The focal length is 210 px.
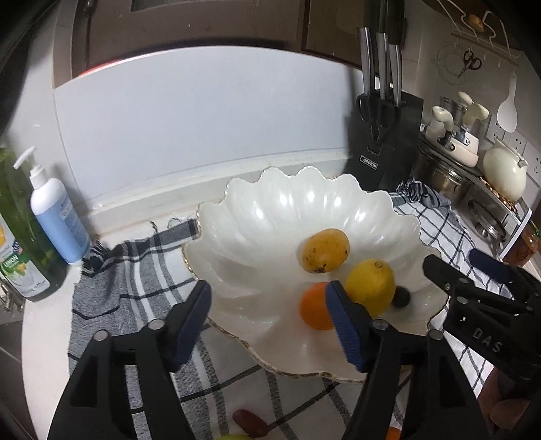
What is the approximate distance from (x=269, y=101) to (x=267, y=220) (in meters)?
0.188

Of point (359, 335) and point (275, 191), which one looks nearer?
point (359, 335)

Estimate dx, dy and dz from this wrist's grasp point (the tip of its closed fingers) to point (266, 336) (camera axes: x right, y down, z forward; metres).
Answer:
(-0.001, 0.058, 0.034)

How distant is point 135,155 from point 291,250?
0.849 ft

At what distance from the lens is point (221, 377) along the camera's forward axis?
15.3cm

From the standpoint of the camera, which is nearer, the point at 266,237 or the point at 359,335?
the point at 359,335

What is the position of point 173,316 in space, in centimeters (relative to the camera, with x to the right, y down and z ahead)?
(-4.1, 3.7, 7.8)

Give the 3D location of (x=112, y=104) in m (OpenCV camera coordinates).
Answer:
(-0.201, -0.161, 0.175)

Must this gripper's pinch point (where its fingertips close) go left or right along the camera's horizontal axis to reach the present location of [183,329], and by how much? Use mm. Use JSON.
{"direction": "left", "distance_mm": 34}

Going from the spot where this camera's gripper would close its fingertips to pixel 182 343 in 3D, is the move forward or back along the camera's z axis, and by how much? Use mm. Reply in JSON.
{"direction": "back", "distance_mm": 62}

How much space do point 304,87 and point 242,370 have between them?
0.399 meters

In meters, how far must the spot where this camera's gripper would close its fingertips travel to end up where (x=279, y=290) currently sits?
0.098

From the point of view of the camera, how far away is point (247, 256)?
0.818ft

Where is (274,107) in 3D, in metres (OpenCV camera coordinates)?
(0.011, -0.197, 0.292)

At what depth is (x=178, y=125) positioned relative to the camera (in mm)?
245

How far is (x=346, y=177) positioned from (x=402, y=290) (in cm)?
18.5

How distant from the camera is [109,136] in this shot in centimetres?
20.0

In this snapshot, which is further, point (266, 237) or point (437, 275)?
point (266, 237)

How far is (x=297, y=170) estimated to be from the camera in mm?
380

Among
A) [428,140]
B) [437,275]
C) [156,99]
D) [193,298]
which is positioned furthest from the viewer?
[428,140]

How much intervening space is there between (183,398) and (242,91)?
377 millimetres

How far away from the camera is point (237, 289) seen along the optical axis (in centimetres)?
21.0

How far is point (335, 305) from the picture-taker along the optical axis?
0.318 feet

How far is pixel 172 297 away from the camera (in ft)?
0.687

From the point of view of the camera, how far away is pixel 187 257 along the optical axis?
16.8 cm

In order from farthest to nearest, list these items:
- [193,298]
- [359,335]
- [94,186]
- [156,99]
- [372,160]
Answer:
[372,160], [94,186], [156,99], [193,298], [359,335]

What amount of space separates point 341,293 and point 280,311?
118mm
